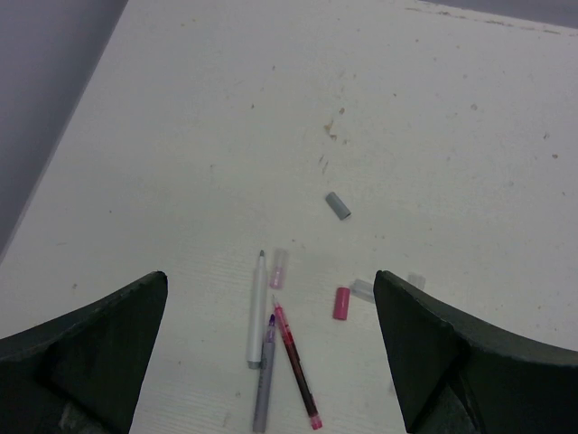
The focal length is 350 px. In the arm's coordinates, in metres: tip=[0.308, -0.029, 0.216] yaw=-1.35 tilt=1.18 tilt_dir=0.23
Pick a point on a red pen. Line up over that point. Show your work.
Red pen: at (280, 316)
Where the gripper would land: (283, 314)
Gap right in the image ≈ -0.003 m
Gap up in the image ≈ -0.001 m
Image right, in the arm's axes = (cos(yaw), sin(yaw)) = (cos(-1.35), sin(-1.35)) = (0.219, -0.976)
Image up, in the arm's axes = (-sin(yaw), cos(yaw)) = (0.976, 0.219)
Move = gap right · image right + gap up · image up = -0.003 · (0.219, -0.976) + (-0.001) · (0.976, 0.219) = (-0.002, 0.003) m
New position = tip + move = (0.308, -0.029) + (-0.002, 0.003) = (0.306, -0.026) m
Length of the move = √((-0.002)² + 0.003²) = 0.004 m
Already lined up (within 0.02 m)? 0.004 < 0.02, so yes
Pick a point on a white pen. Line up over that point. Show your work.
White pen: at (259, 284)
Where the gripper would land: (283, 314)
Gap right in the image ≈ -0.023 m
Gap up in the image ≈ 0.028 m
Image right, in the arm's axes = (cos(yaw), sin(yaw)) = (cos(-1.35), sin(-1.35)) = (0.219, -0.976)
Image up, in the arm's axes = (-sin(yaw), cos(yaw)) = (0.976, 0.219)
Move = gap right · image right + gap up · image up = -0.023 · (0.219, -0.976) + 0.028 · (0.976, 0.219) = (0.022, 0.029) m
New position = tip + move = (0.308, -0.029) + (0.022, 0.029) = (0.330, 0.000) m
Length of the move = √(0.022² + 0.029²) = 0.036 m
Already lined up (within 0.02 m)? 0.036 ≥ 0.02, so no
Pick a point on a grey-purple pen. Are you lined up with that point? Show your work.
Grey-purple pen: at (267, 354)
Where the gripper would land: (283, 314)
Gap right in the image ≈ -0.014 m
Gap up in the image ≈ -0.036 m
Image right, in the arm's axes = (cos(yaw), sin(yaw)) = (cos(-1.35), sin(-1.35)) = (0.219, -0.976)
Image up, in the arm's axes = (-sin(yaw), cos(yaw)) = (0.976, 0.219)
Move = gap right · image right + gap up · image up = -0.014 · (0.219, -0.976) + (-0.036) · (0.976, 0.219) = (-0.038, 0.006) m
New position = tip + move = (0.308, -0.029) + (-0.038, 0.006) = (0.270, -0.023) m
Length of the move = √((-0.038)² + 0.006²) = 0.038 m
Lined up (within 0.02 m)? 0.038 ≥ 0.02, so no
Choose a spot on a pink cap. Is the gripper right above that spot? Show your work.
Pink cap: at (341, 296)
Where the gripper would land: (283, 314)
Gap right in the image ≈ 0.056 m
Gap up in the image ≈ 0.017 m
Image right, in the arm's axes = (cos(yaw), sin(yaw)) = (cos(-1.35), sin(-1.35)) = (0.219, -0.976)
Image up, in the arm's axes = (-sin(yaw), cos(yaw)) = (0.976, 0.219)
Move = gap right · image right + gap up · image up = 0.056 · (0.219, -0.976) + 0.017 · (0.976, 0.219) = (0.029, -0.051) m
New position = tip + move = (0.308, -0.029) + (0.029, -0.051) = (0.337, -0.080) m
Length of the move = √(0.029² + (-0.051)²) = 0.059 m
Lined up (within 0.02 m)? 0.059 ≥ 0.02, so no
